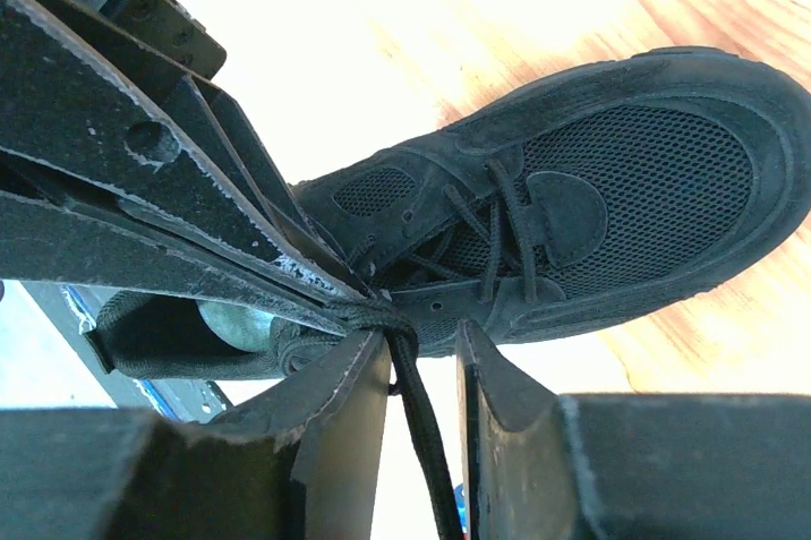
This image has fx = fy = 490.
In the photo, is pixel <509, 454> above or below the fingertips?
Below
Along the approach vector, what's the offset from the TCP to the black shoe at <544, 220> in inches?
1.0 in
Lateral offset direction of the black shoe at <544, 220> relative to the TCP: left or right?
Right
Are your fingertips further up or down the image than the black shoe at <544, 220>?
Down
